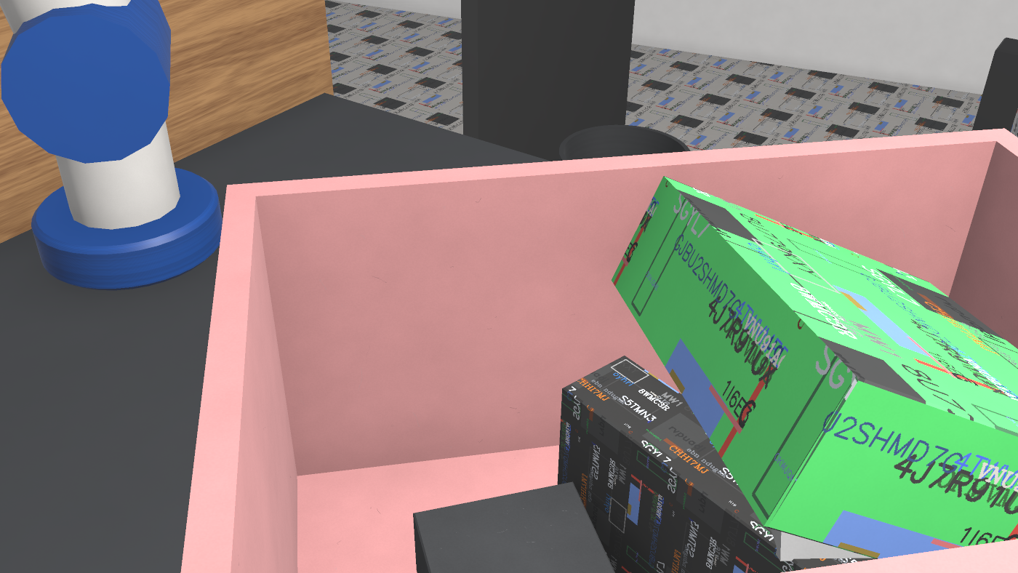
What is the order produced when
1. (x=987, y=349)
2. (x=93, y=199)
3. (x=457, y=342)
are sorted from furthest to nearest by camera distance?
(x=93, y=199)
(x=457, y=342)
(x=987, y=349)

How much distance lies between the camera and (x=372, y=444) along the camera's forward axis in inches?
20.58

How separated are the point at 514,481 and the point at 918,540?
24.1cm

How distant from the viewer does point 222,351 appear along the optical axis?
341 mm

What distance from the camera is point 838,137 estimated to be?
9.936 ft

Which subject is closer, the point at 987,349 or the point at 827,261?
the point at 987,349

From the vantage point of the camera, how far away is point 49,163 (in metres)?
0.738

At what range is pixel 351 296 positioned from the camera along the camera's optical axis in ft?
1.542

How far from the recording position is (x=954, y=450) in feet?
1.010

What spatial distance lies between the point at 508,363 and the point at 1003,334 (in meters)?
0.247

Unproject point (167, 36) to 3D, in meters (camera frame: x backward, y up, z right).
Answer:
(-0.674, 0.169, -0.231)

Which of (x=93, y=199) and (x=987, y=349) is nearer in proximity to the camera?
(x=987, y=349)

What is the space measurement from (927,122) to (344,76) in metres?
1.905

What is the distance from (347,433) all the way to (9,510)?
0.175 m

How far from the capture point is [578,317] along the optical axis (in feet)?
1.643

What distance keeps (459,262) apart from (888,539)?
0.752 feet

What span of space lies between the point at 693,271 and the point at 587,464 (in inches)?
4.23

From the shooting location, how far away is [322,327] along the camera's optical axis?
477 mm

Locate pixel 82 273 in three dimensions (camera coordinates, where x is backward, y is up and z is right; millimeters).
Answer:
(-665, 8, -285)

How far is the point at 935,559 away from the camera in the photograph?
267 mm

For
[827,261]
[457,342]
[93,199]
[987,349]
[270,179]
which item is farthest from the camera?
[270,179]

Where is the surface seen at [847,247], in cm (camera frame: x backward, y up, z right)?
(-50.7, 2.0, 17.2)
